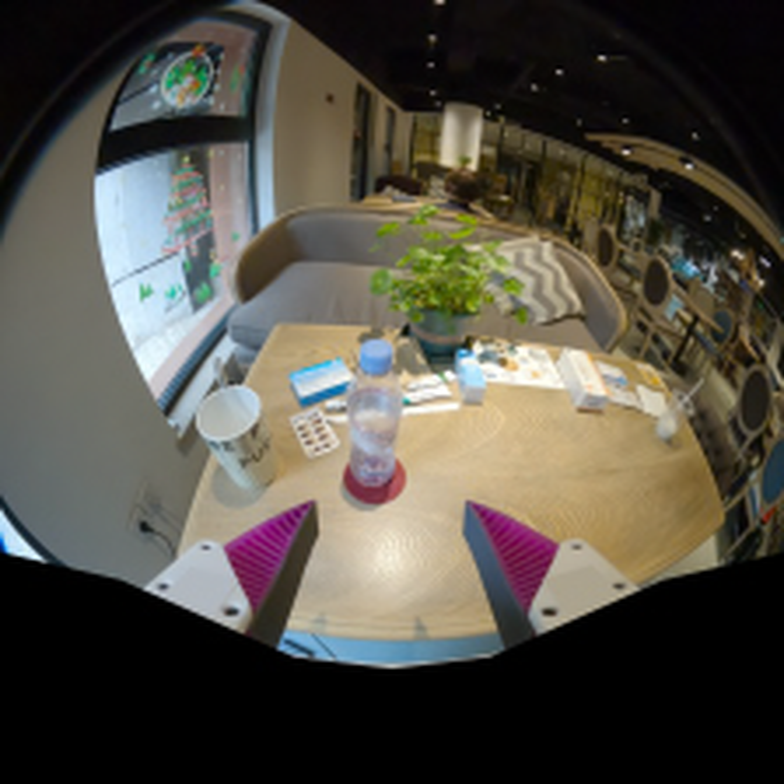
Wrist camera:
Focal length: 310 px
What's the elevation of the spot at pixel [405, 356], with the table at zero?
2.3 cm
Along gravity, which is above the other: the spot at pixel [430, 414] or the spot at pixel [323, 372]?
the spot at pixel [323, 372]
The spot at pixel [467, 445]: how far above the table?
0.0 cm
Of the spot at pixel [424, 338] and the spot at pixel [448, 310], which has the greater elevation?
the spot at pixel [448, 310]
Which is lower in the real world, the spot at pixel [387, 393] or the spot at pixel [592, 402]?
the spot at pixel [592, 402]
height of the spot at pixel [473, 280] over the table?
19.1 cm
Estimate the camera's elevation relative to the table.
39.1 cm
